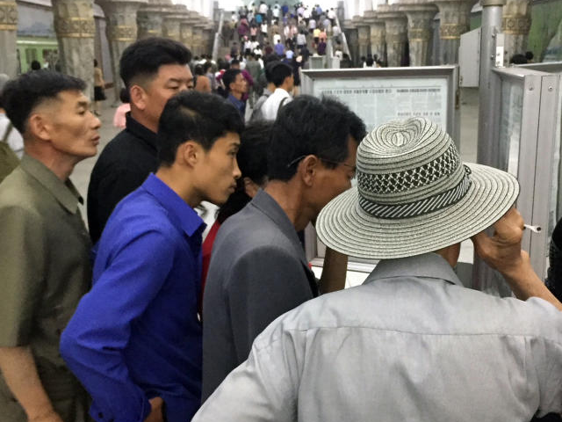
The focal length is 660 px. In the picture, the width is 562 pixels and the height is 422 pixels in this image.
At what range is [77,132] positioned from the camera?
2033 mm

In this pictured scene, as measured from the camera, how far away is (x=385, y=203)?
1.12 meters

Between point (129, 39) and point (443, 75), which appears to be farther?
point (129, 39)

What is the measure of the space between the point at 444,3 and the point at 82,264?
17.3m

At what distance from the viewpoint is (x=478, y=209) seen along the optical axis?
109 centimetres

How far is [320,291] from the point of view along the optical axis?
222 centimetres

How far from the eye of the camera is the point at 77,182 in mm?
8890

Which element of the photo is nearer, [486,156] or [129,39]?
[486,156]

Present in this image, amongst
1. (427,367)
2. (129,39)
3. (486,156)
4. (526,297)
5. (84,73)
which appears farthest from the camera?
(129,39)

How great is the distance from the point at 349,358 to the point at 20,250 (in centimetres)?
106

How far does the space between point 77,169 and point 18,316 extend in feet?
29.1

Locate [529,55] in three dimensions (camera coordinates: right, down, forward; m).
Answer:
(3.24, -2.02, 8.61)

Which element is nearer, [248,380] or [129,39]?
[248,380]

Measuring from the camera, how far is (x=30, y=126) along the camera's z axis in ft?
6.50

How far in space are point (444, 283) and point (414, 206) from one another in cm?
14

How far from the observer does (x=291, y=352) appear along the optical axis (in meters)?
1.06

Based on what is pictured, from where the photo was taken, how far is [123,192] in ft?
7.73

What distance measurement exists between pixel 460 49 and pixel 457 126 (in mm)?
308

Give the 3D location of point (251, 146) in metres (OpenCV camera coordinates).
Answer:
(-0.09, -0.19, 1.95)

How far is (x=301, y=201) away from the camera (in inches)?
60.7

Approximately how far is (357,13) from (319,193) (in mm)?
40163

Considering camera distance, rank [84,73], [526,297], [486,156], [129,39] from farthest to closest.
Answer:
[129,39], [84,73], [486,156], [526,297]

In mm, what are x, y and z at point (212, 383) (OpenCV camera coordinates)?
(-150, 381, 1466)
